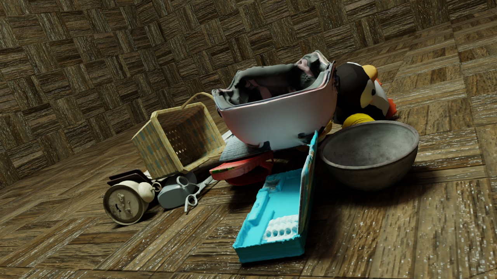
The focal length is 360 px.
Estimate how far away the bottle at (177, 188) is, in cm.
84.0
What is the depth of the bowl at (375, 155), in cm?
55.0
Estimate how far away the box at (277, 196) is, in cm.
53.7
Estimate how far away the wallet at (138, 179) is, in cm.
83.3
